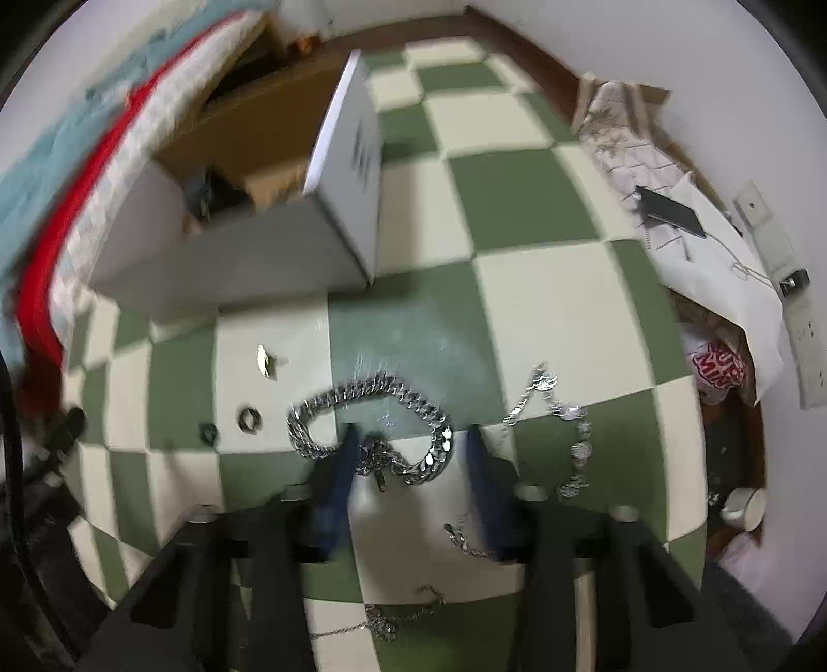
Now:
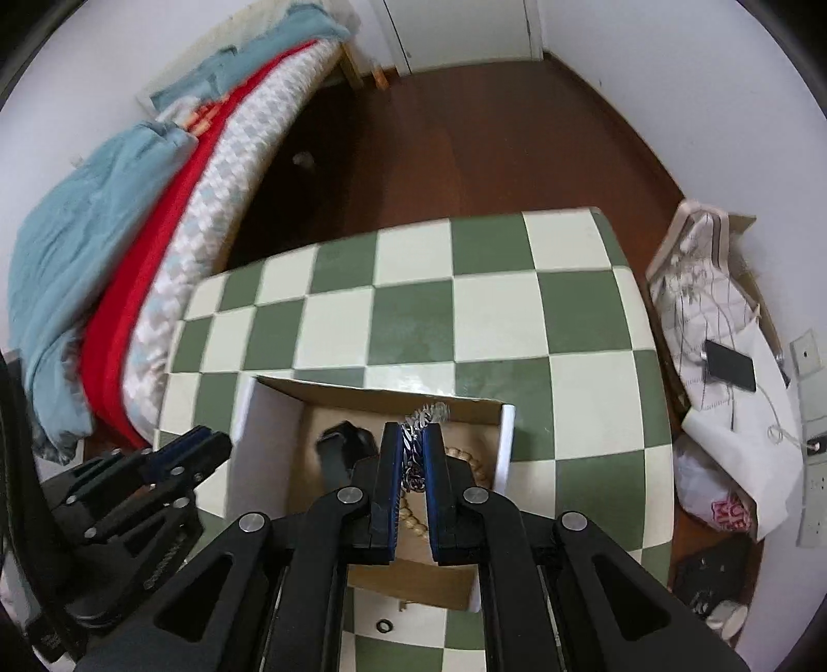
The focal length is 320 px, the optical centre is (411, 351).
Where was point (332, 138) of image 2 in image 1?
hidden
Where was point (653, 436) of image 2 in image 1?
[557, 136]
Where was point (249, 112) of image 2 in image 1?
[178, 73]
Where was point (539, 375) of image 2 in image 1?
[412, 109]
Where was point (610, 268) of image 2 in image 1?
[482, 58]
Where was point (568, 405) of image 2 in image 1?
[446, 120]
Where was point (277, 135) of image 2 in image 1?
[203, 87]
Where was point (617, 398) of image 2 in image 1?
[502, 113]
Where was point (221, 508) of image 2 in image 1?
[108, 348]
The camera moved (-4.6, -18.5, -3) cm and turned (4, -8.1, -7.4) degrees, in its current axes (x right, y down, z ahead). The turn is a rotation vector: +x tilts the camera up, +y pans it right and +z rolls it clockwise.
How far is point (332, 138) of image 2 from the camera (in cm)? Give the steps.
Match in image 1: hidden, so can't triangulate
Depth ≈ 126.4 cm
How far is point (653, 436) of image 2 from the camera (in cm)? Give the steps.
Match in image 1: (557, 136)
Lens distortion: too large to triangulate
Depth ≈ 18.7 cm
